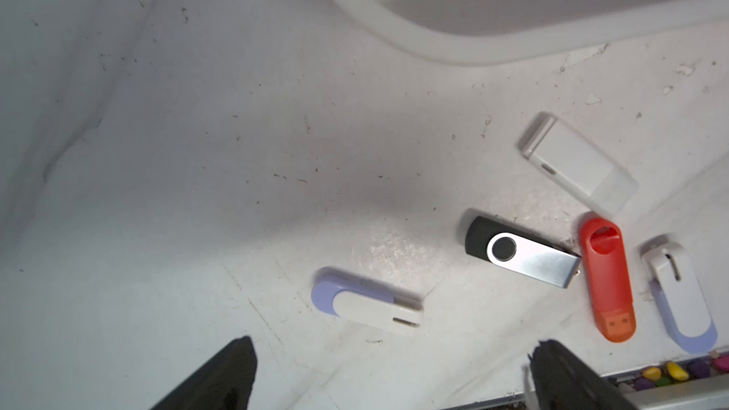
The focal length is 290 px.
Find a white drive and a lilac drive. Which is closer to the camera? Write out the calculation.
White drive: pixel (577, 165), depth ≈ 13.2 cm
Lilac drive: pixel (367, 307), depth ≈ 15.4 cm
Compare the depths: 13.2 < 15.4
Closer: white drive
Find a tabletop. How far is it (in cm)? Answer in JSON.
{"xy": [170, 161], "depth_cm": 14.6}
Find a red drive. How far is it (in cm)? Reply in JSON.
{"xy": [606, 279], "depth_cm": 14.3}
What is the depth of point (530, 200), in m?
0.143
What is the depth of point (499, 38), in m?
0.127
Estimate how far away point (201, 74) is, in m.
0.136
